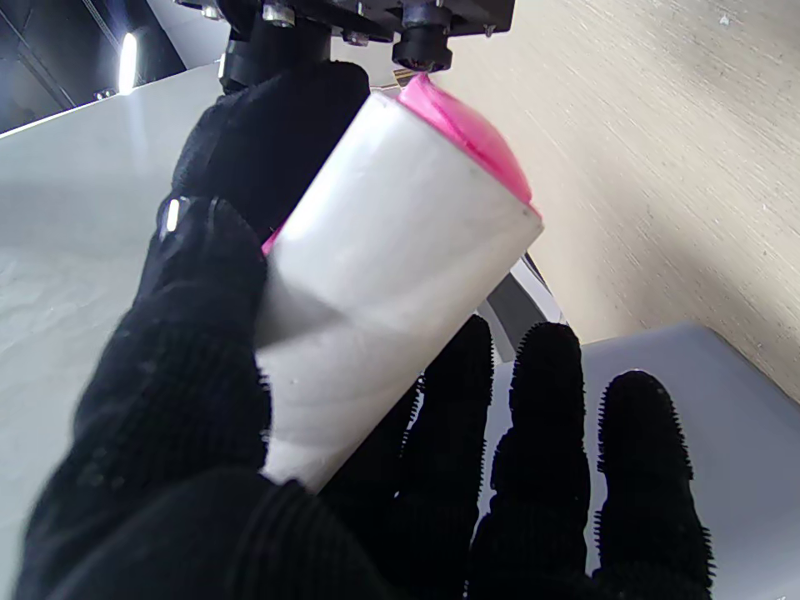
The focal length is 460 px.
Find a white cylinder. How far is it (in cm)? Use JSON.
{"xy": [407, 232], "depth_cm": 8.8}
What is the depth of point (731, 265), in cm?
25.6
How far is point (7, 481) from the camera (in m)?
0.537
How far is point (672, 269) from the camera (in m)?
0.310
